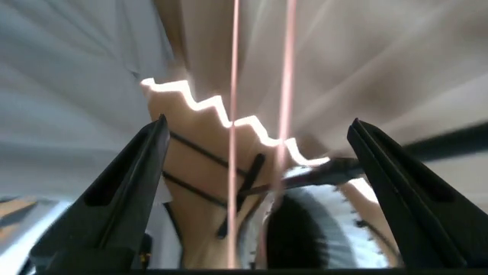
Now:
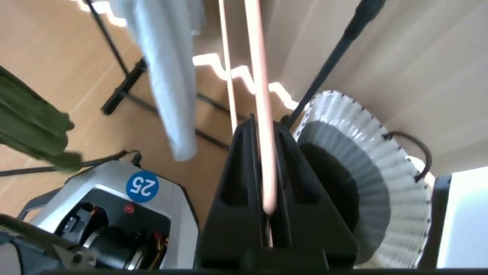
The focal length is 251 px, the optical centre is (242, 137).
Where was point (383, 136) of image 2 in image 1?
[357, 222]
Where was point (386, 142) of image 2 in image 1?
[359, 227]
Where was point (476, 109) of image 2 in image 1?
[454, 183]
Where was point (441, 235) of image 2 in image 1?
out of view
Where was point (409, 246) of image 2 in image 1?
out of view
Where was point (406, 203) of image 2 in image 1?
out of view
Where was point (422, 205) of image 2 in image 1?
out of view
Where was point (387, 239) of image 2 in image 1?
out of view
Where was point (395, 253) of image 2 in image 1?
out of view
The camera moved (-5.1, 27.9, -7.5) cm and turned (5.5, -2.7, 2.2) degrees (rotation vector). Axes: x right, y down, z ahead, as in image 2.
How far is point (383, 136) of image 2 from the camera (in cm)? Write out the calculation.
Match in image 1: (357, 222)
Lens distortion: small
Corrected for the turn = (357, 222) rotated by (-5.5, 2.7, -2.2) degrees = (380, 247)
Parallax in y = 247 - 136 = 111 px
Pixels from centre = 247 - 137 = 110 px
Depth = (focal length * move down - pixels from centre * move ahead) / parallax = (251 * 27.9 - 110 * (-7.5)) / 111 = (7002.9 - (-825)) / 111 = 7827.9 / 111 = 70.5 cm
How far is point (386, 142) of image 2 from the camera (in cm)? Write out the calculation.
Match in image 1: (359, 227)
Lens distortion: small
Corrected for the turn = (359, 227) rotated by (-5.5, 2.7, -2.2) degrees = (383, 253)
Parallax in y = 253 - 142 = 111 px
Pixels from centre = 253 - 137 = 116 px
Depth = (focal length * move down - pixels from centre * move ahead) / parallax = (251 * 27.9 - 116 * (-7.5)) / 111 = (7002.9 - (-870)) / 111 = 7872.9 / 111 = 70.9 cm
